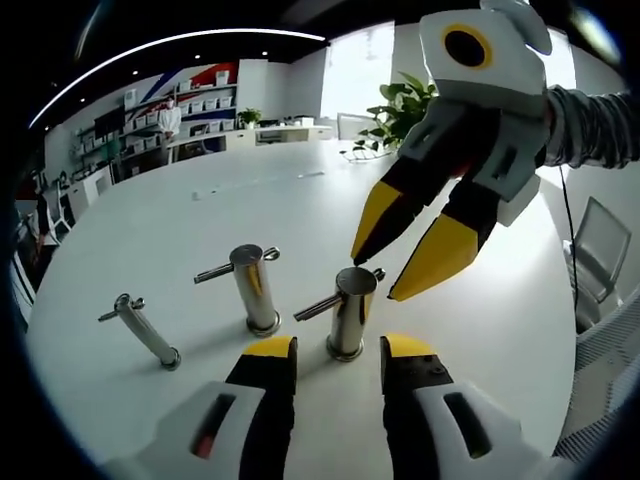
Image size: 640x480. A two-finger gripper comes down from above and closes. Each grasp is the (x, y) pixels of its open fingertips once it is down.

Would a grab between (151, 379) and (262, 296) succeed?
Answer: No

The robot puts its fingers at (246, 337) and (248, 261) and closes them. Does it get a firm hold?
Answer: Yes

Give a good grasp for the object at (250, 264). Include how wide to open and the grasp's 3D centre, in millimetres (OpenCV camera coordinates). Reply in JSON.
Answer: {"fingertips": [[190, 334], [290, 260]], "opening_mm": 88, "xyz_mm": [-55, 31, 121]}

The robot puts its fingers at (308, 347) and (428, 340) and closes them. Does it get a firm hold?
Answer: No

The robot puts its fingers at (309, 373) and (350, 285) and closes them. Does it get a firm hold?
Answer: No

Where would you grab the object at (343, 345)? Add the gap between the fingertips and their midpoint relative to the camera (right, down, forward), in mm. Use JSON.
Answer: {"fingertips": [[276, 336], [382, 310]], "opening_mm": 62, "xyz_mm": [0, 44, 111]}

